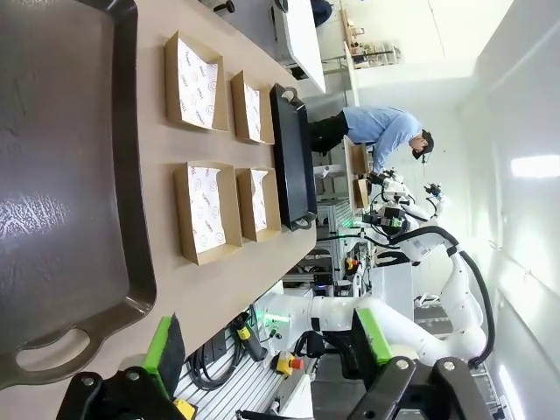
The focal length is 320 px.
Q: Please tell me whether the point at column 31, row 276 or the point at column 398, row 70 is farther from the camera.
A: point at column 398, row 70
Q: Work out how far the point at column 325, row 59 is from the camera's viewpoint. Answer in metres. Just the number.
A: 3.98
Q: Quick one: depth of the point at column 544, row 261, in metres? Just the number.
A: 2.13
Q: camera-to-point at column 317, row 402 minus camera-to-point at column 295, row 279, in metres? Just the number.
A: 1.09
